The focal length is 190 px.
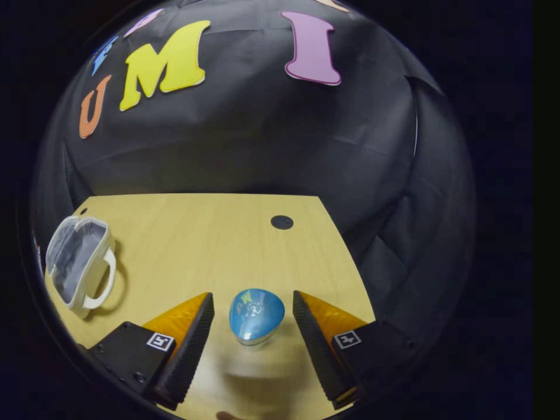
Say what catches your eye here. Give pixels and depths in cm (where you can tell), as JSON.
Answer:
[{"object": "suitcase", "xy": [80, 265]}, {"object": "blue cap", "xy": [255, 315], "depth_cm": 11.3}]

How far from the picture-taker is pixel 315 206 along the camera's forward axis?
0.53 metres

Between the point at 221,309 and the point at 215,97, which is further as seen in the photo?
the point at 215,97

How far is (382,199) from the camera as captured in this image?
2.037 ft

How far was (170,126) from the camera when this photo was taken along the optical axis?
385mm

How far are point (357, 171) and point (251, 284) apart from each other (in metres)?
0.48

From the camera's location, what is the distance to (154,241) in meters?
0.33

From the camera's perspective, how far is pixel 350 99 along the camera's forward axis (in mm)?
394

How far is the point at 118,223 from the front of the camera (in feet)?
1.14

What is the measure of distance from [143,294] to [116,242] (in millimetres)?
192

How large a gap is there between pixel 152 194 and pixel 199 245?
329 millimetres

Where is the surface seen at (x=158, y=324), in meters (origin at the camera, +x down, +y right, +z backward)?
(0.083, -0.073, -0.073)

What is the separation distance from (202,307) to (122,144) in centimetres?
64.1

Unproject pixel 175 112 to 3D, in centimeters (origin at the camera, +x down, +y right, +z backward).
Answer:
(-30.4, -26.9, -36.4)

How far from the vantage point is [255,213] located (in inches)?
18.42

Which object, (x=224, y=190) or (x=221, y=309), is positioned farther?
(x=224, y=190)

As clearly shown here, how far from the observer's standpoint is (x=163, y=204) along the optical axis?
1.487 feet

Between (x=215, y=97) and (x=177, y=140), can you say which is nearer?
(x=215, y=97)
